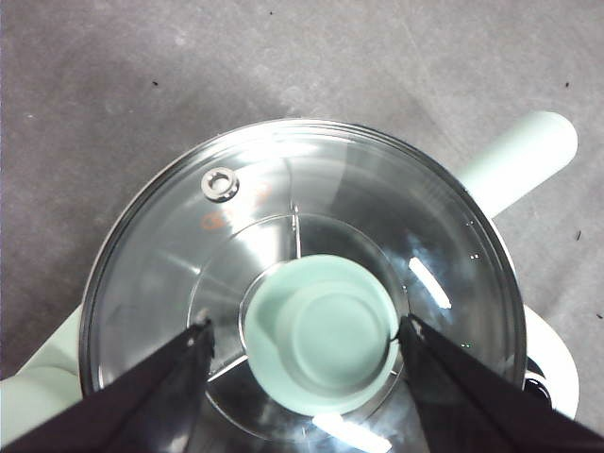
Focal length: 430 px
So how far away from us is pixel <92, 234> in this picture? 289 mm
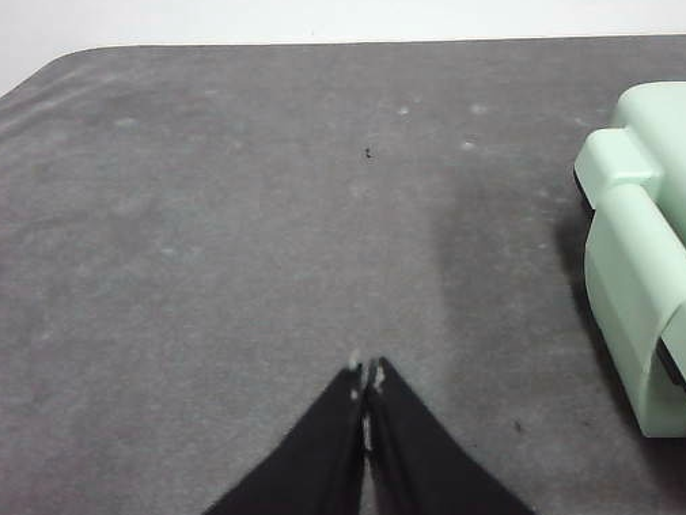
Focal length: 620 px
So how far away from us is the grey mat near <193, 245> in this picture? 372 mm
